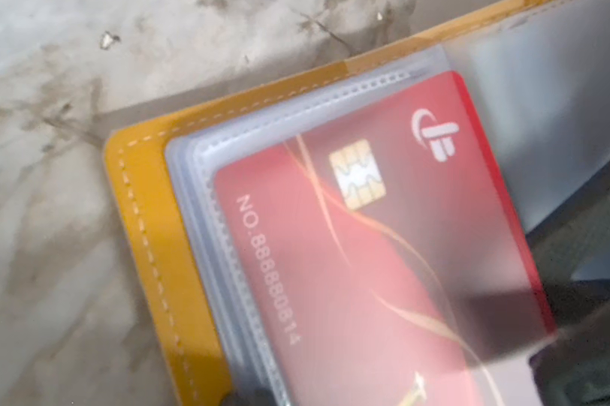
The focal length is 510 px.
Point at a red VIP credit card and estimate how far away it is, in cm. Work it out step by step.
Pixel: (372, 221)
Opposite edges: (287, 382), (539, 289)
Span in the image = √((539 - 287)² + (382 - 289)²) = 269 px
Physical span ≈ 5.4 cm
Distance from the camera = focal length × physical span / span in the image = 510 × 5.4 / 269 = 10.2 cm
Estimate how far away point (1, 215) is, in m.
0.095
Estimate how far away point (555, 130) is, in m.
0.113
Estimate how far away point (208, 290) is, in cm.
9.4
